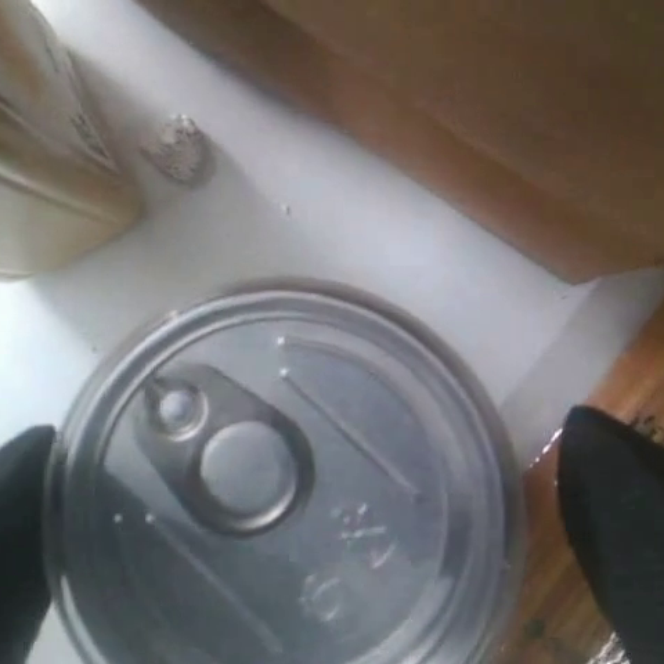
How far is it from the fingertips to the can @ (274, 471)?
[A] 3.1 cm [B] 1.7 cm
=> B
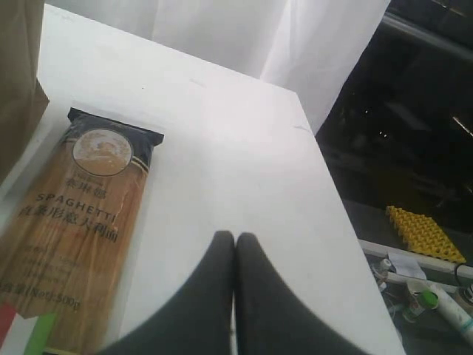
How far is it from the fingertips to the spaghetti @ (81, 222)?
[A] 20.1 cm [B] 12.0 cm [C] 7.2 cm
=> A
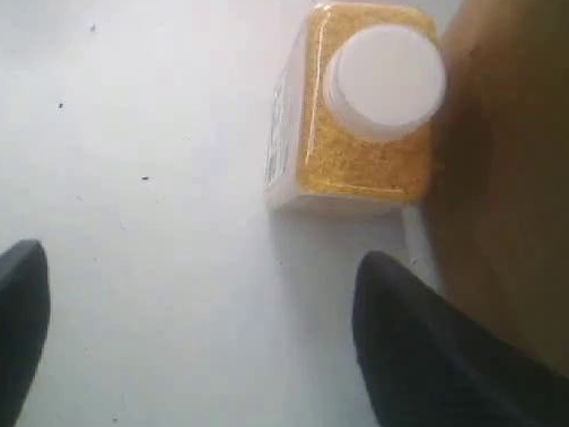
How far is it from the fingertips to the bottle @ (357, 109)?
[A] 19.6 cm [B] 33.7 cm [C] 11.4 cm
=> C
